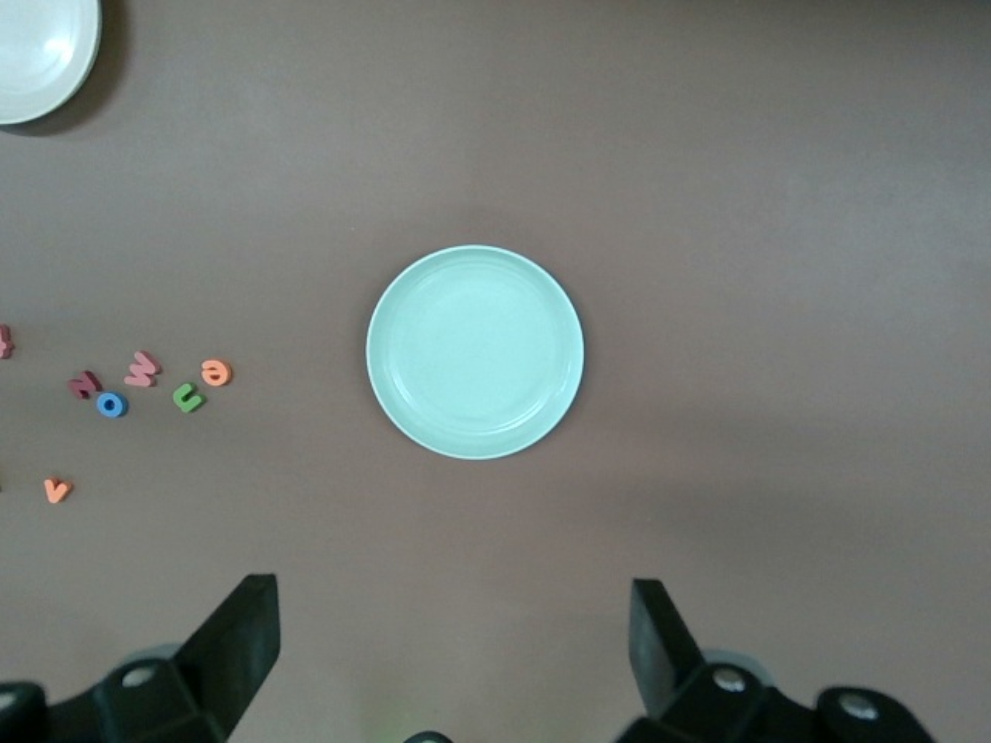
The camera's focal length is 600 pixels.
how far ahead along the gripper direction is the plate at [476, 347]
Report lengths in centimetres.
41.0
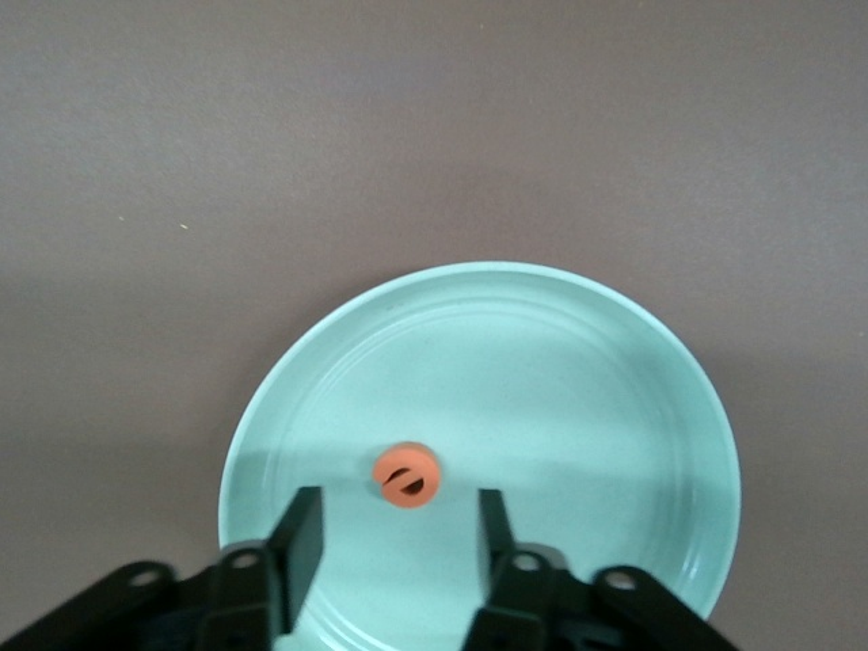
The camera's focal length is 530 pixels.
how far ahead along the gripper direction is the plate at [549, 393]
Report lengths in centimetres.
5.1
